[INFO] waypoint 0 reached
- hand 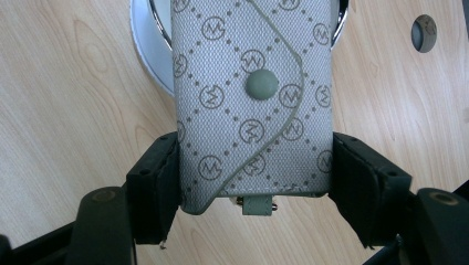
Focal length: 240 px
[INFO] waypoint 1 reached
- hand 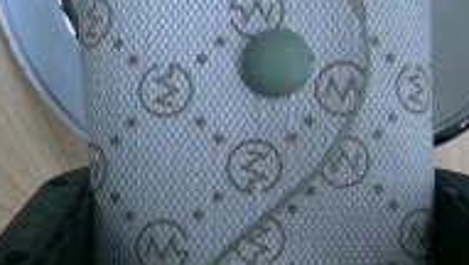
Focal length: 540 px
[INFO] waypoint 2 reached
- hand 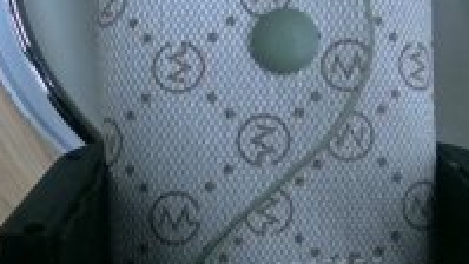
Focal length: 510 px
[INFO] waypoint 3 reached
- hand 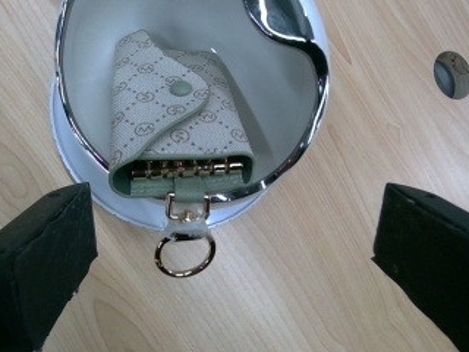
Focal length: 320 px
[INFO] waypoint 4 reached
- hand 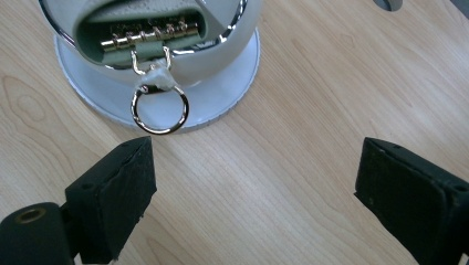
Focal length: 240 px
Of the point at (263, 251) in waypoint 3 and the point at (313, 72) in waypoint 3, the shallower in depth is the point at (313, 72) in waypoint 3.
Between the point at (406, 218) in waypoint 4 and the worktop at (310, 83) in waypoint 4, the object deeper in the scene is the worktop at (310, 83) in waypoint 4.
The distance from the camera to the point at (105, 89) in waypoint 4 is 18 cm.
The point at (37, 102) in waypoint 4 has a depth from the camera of 18 cm.
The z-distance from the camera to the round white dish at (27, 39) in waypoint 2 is 11 cm.
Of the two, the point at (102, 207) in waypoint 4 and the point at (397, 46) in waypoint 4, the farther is the point at (397, 46) in waypoint 4.
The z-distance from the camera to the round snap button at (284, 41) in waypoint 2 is 8 cm.
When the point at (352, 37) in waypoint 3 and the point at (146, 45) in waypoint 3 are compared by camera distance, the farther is the point at (352, 37) in waypoint 3.
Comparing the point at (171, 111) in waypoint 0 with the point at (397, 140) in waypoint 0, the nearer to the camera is the point at (171, 111) in waypoint 0.
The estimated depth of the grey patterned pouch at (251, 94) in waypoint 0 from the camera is 8 cm.
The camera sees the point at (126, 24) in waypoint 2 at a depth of 8 cm.
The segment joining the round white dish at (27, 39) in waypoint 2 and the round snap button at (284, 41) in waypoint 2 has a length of 6 cm.
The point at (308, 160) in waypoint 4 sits 22 cm from the camera.
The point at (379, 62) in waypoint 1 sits 8 cm from the camera.
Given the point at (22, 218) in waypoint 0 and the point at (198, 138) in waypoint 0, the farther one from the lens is the point at (22, 218) in waypoint 0.
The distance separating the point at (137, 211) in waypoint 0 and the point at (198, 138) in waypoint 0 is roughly 3 cm.
